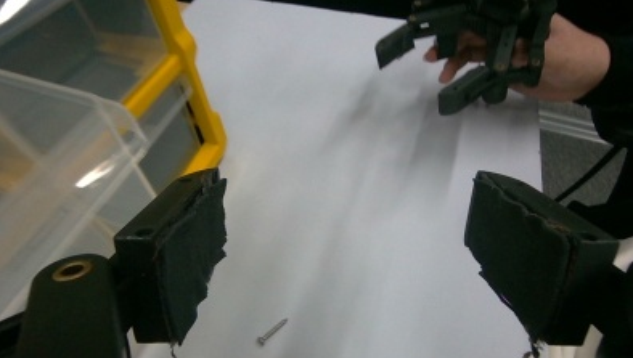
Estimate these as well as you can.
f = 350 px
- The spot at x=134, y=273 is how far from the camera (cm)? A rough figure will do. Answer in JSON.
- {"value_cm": 7}
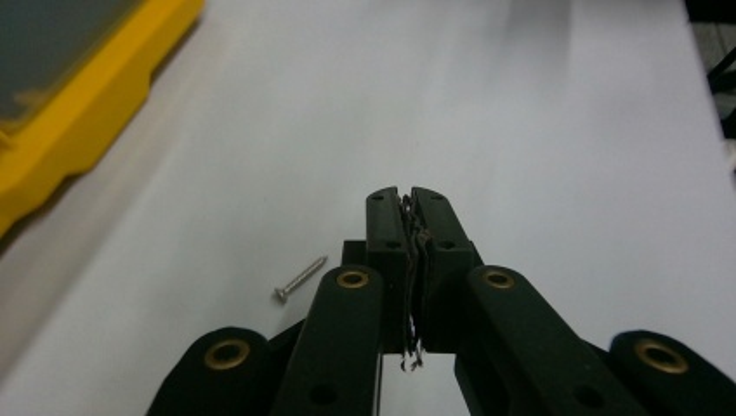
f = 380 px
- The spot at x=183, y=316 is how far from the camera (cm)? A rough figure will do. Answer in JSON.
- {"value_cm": 14}
